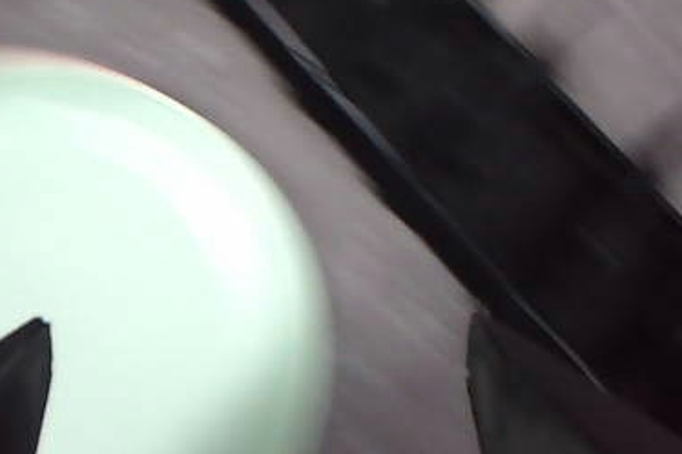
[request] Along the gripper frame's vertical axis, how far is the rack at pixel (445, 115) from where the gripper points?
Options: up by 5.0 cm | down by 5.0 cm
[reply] down by 5.0 cm
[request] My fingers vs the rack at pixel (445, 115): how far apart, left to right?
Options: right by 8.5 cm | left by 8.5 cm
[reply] right by 8.5 cm
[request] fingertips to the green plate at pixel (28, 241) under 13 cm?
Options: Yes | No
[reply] No
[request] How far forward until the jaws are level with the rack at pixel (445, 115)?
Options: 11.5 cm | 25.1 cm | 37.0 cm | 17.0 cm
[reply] 25.1 cm
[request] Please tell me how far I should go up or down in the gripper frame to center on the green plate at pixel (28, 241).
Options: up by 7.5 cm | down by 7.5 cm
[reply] down by 7.5 cm
